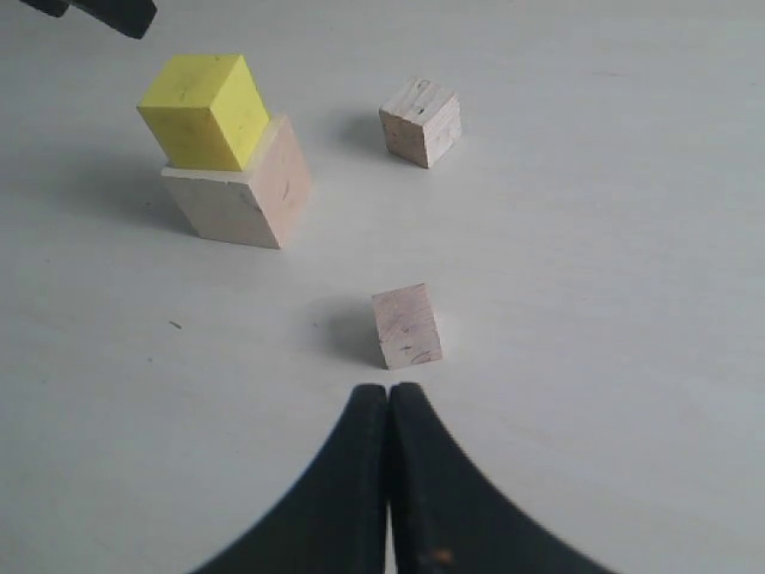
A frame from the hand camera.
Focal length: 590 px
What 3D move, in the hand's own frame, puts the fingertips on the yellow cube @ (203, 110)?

Left: 11.7 cm, up: 3.1 cm, forward: 31.2 cm.

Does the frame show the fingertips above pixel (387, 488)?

Yes.

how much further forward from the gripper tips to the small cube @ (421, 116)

40.2 cm.

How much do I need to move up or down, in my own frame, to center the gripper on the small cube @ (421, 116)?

Up: 1.7 cm.

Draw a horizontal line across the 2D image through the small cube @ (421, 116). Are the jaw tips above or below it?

Below.

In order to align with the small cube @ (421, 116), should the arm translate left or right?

Right.

